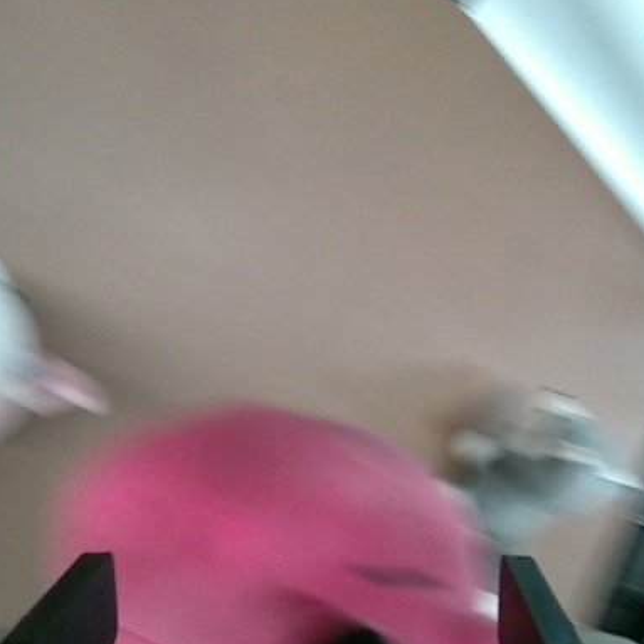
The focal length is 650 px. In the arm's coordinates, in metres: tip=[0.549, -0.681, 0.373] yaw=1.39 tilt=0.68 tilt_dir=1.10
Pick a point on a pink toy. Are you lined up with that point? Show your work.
Pink toy: at (269, 533)
Where the gripper would land if it went straight down: (60, 379)
Offset right in the picture ≈ 0.023 m
Offset up in the picture ≈ -0.018 m
Picture right, in the arm's axes = (cos(yaw), sin(yaw)) = (cos(1.39), sin(1.39)) = (0.180, 0.984)
Picture up, in the arm's axes = (-sin(yaw), cos(yaw)) = (-0.984, 0.180)
Move = offset right × picture right + offset up × picture up = 0.023 × (0.180, 0.984) + (-0.018) × (-0.984, 0.180) = (0.022, 0.019) m
New position = tip + move = (0.549, -0.681) + (0.022, 0.019) = (0.571, -0.662) m
Length of the move = √(0.022² + 0.019²) = 0.029 m
Lined up (within 0.02 m)? 0.029 ≥ 0.02, so no
